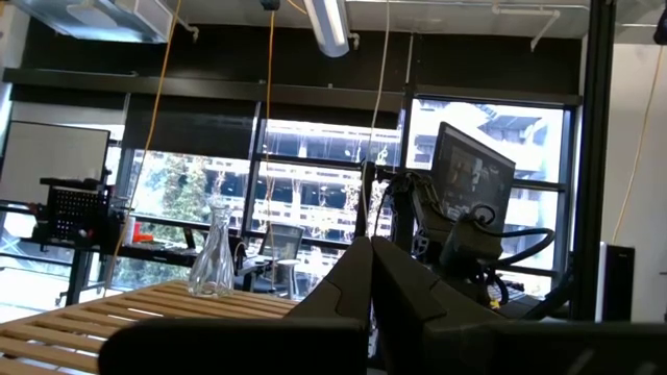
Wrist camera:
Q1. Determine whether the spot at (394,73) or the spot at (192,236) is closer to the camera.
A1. The spot at (192,236)

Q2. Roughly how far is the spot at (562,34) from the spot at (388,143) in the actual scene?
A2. 1.92 m

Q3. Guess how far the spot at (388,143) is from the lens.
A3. 3.31 m

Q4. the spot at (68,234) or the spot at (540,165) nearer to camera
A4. The spot at (68,234)

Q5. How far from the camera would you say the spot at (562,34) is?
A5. 3.16 m

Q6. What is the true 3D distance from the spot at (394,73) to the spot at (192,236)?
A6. 2.37 m

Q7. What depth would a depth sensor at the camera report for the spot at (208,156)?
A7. 3.44 m

